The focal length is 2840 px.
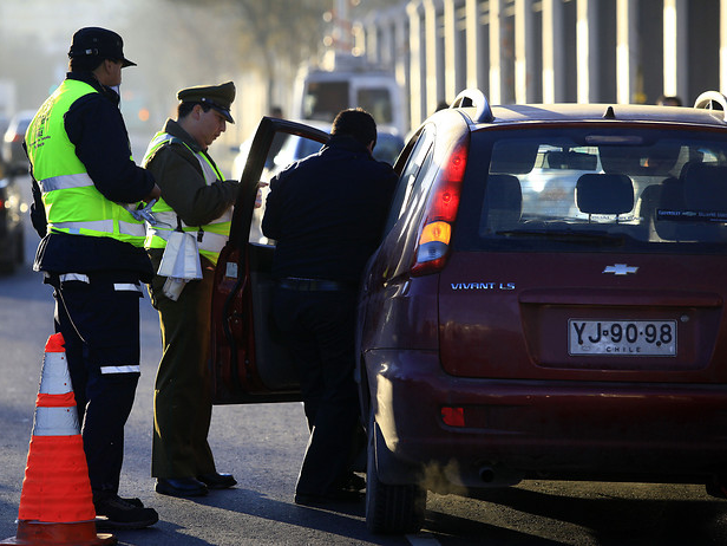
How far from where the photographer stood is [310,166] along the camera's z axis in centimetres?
1190

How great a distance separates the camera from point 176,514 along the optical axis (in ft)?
38.0

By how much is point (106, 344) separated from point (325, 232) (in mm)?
1263

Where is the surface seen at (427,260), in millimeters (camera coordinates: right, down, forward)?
(217, -42, 9594)

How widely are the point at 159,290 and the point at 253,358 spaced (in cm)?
52

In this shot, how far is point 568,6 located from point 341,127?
45511 millimetres

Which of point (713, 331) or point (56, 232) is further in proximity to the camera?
point (56, 232)

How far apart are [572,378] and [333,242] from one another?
104 inches

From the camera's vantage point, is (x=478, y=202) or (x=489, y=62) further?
(x=489, y=62)

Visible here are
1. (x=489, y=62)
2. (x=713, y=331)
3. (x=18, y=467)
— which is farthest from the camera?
(x=489, y=62)

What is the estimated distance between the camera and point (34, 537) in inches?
395

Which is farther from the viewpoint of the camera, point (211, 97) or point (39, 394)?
point (211, 97)

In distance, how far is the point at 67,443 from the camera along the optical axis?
10.2 metres

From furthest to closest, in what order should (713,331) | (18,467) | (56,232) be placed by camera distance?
1. (18,467)
2. (56,232)
3. (713,331)

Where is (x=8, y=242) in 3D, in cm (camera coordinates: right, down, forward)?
(-418, -35, 3344)

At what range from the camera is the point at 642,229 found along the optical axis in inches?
380

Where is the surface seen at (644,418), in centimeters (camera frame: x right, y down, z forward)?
(92, 47, 923)

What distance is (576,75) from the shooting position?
57.0 m

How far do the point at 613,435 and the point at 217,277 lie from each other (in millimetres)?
3377

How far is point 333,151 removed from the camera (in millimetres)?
11992

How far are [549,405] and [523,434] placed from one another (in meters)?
0.13

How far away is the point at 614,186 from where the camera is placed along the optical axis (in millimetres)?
9913

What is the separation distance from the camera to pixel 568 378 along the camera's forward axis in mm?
9289
